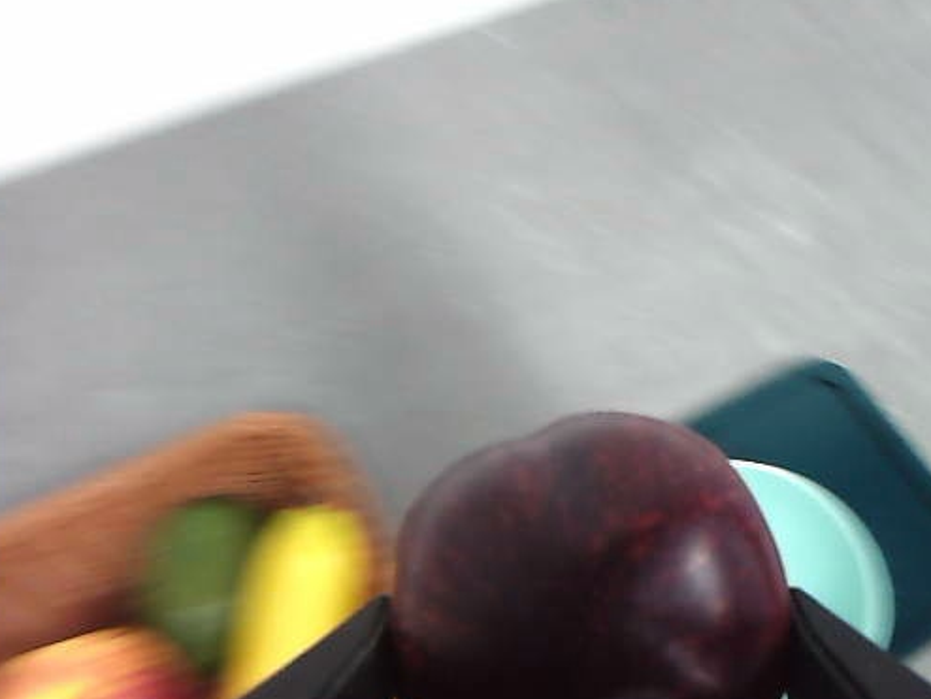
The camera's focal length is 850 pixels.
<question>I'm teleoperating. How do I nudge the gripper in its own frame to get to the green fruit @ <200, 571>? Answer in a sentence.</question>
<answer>Go 168 mm to the left, 122 mm down and 215 mm forward.</answer>
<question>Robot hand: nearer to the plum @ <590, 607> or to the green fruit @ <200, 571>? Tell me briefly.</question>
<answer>closer: the plum</answer>
